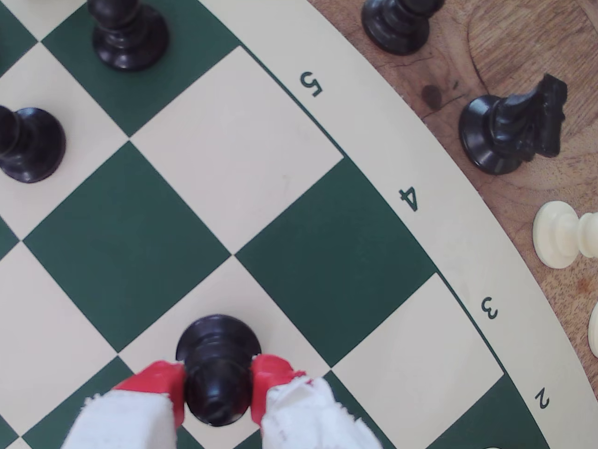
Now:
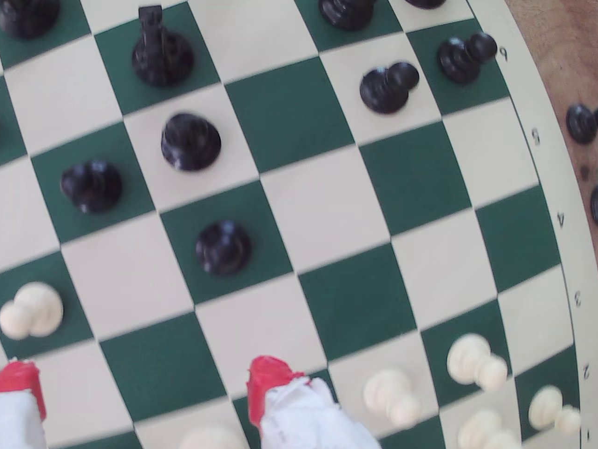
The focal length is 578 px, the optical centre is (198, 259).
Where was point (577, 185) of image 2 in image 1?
[424, 124]
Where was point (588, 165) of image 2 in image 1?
[434, 82]
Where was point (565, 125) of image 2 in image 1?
[364, 36]
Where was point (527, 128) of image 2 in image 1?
[290, 77]
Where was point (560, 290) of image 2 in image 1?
[445, 307]
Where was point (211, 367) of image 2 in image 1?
out of view
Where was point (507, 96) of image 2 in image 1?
[236, 43]
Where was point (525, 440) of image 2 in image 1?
out of view
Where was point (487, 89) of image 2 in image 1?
[189, 53]
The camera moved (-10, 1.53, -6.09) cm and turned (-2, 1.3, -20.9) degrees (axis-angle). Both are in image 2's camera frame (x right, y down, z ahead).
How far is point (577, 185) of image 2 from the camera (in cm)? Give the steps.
Same point in image 1: (424, 124)
Lens distortion: too large to triangulate
Estimated depth ≈ 19.0 cm
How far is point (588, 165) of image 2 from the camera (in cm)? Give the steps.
Same point in image 1: (434, 82)
Lens distortion: too large to triangulate
Estimated depth ≈ 19.0 cm
